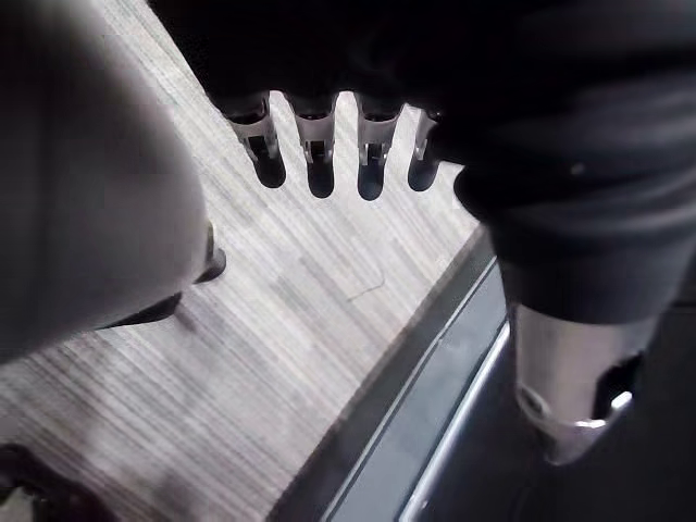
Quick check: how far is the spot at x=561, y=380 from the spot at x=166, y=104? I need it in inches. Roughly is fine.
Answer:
25 in.
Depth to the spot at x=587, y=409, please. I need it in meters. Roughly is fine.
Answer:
0.08 m.
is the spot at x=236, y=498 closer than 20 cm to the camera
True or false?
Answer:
False.
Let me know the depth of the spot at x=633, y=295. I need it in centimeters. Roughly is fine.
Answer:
6 cm.
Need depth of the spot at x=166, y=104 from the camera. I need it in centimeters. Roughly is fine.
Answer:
52 cm.
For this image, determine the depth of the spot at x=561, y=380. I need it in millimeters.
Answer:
76 mm.
